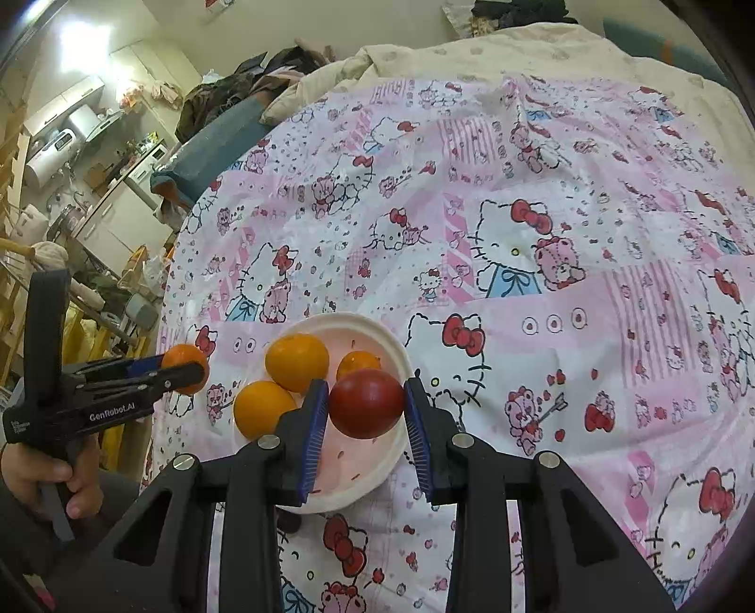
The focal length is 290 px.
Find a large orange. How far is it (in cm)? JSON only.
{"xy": [297, 358], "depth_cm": 25.5}
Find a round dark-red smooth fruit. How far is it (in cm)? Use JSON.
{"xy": [365, 405], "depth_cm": 10.7}
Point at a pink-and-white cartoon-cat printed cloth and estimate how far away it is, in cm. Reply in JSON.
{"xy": [551, 243], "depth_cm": 23.7}
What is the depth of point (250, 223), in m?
0.436
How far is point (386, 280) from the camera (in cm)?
31.1
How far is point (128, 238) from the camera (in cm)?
178.0
